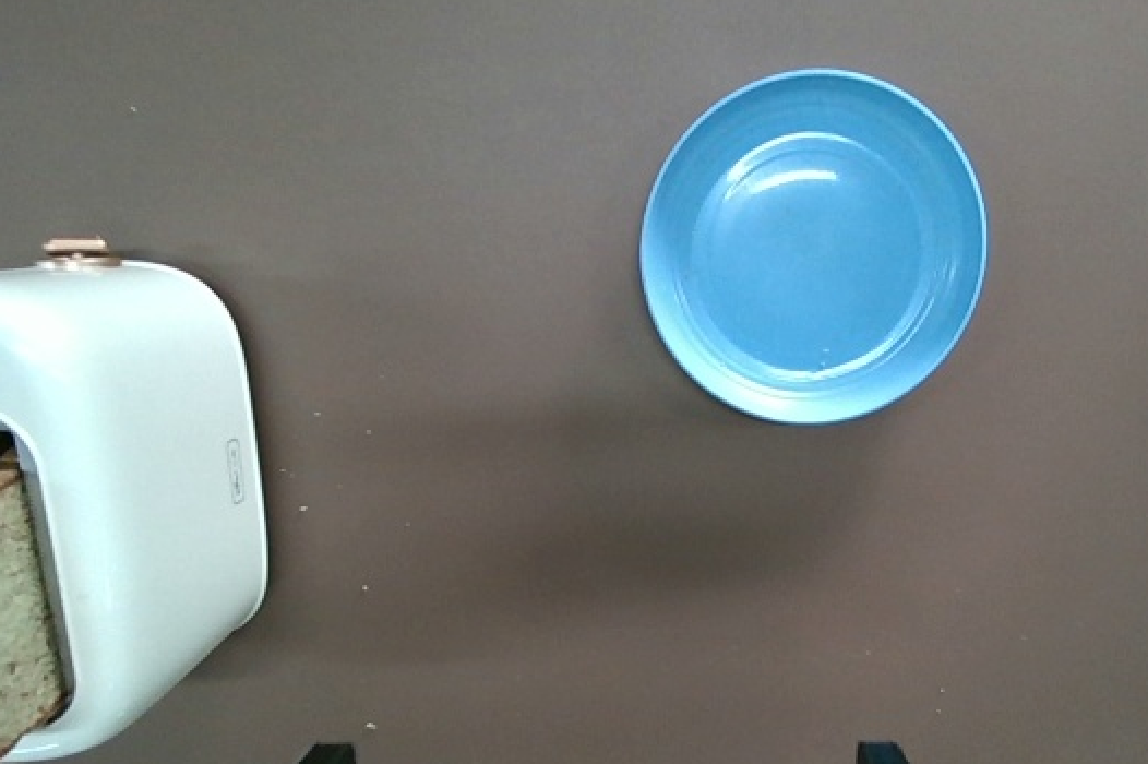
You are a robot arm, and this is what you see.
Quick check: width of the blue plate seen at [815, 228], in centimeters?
approximately 19.6 cm
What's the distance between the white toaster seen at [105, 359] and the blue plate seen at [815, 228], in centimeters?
approximately 37.0 cm
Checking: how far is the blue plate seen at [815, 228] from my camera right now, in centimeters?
approximately 49.6 cm
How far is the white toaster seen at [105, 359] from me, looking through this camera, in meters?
approximately 0.376 m
